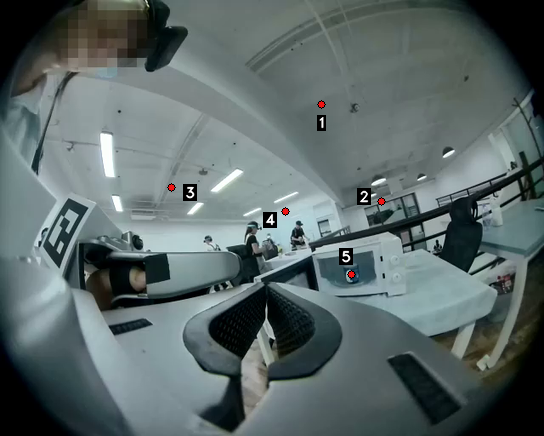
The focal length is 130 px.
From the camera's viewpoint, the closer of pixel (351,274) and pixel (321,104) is pixel (351,274).
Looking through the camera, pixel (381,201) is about 16.4 feet away.
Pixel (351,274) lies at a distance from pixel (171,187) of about 15.2 feet.
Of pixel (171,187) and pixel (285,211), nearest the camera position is pixel (171,187).
